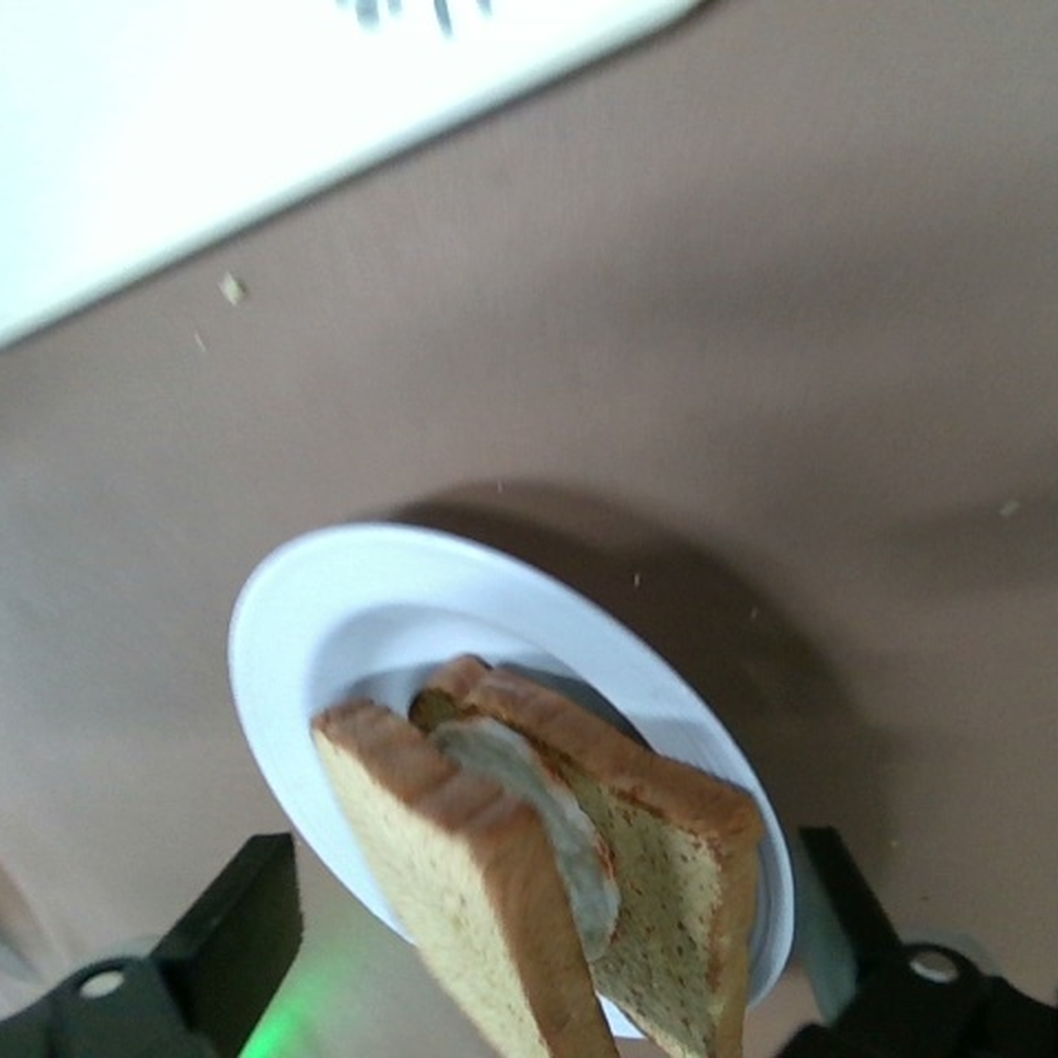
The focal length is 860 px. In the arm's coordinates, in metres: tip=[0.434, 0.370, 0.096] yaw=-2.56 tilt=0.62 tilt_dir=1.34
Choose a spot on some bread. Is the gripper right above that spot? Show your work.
Bread: at (455, 847)
Going straight down, the gripper lands at: (725, 584)
Offset right in the picture ≈ -0.032 m
Offset up in the picture ≈ -0.029 m
Picture right, in the arm's axes = (cos(yaw), sin(yaw)) = (cos(-2.56), sin(-2.56)) = (-0.836, -0.549)
Picture up, in the arm's axes = (-sin(yaw), cos(yaw)) = (0.549, -0.836)
Move = offset right × picture right + offset up × picture up = -0.032 × (-0.836, -0.549) + (-0.029) × (0.549, -0.836) = (0.011, 0.042) m
Goal = tip + move = (0.434, 0.370) + (0.011, 0.042) = (0.445, 0.412) m
Distance to move = √(0.011² + 0.042²) = 0.043 m
Lined up (within 0.02 m)? 0.043 ≥ 0.02, so no
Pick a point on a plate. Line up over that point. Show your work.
Plate: at (351, 607)
Going straight down, the gripper lands at: (725, 584)
Offset right in the picture ≈ -0.115 m
Offset up in the picture ≈ -0.025 m
Picture right, in the arm's axes = (cos(yaw), sin(yaw)) = (cos(-2.56), sin(-2.56)) = (-0.836, -0.549)
Picture up, in the arm's axes = (-sin(yaw), cos(yaw)) = (0.549, -0.836)
Move = offset right × picture right + offset up × picture up = -0.115 × (-0.836, -0.549) + (-0.025) × (0.549, -0.836) = (0.082, 0.084) m
Goal = tip + move = (0.434, 0.370) + (0.082, 0.084) = (0.516, 0.454) m
Distance to move = √(0.082² + 0.084²) = 0.117 m
Lined up before moving (within 0.02 m)? 0.117 ≥ 0.02, so no
